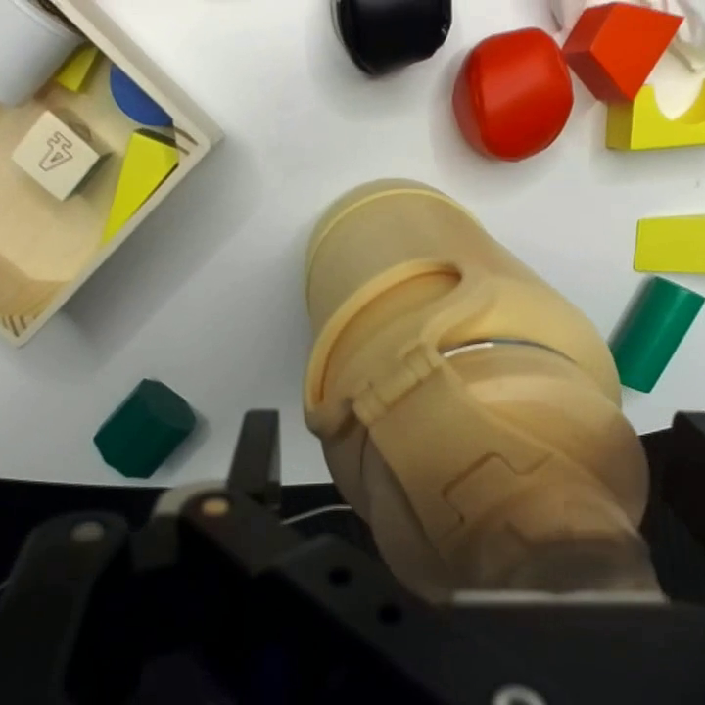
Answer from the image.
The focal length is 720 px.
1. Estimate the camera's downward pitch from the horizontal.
Approximately 68 degrees.
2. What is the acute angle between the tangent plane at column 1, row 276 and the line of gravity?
Approximately 2 degrees.
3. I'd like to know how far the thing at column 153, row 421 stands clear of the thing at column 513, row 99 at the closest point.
Approximately 203 millimetres.
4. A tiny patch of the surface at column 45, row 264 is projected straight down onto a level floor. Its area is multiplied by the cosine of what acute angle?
Approximately 2 degrees.
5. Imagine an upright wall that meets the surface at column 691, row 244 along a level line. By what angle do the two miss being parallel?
Approximately 65 degrees.
